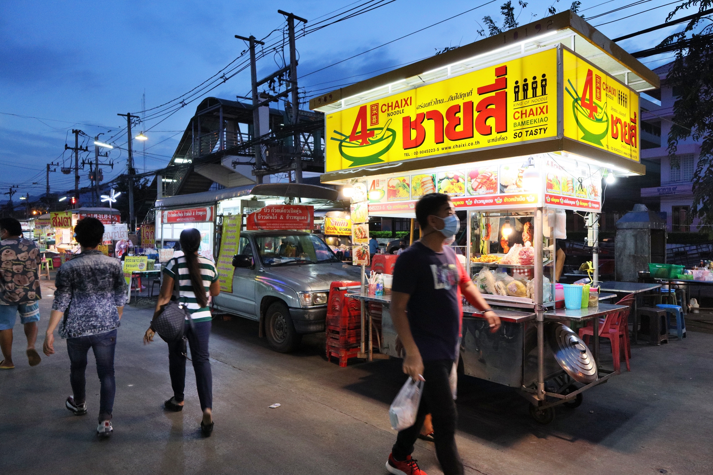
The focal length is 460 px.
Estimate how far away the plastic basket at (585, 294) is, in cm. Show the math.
Endpoints: (586, 284), (584, 308)
Physical size ≈ 25.9 cm
Apparent size = √((586 − 584)² + (308 − 284)²) = 24 px
Distance = focal length × physical size / apparent size = 460 × 25.9 / 24 = 496.4 cm
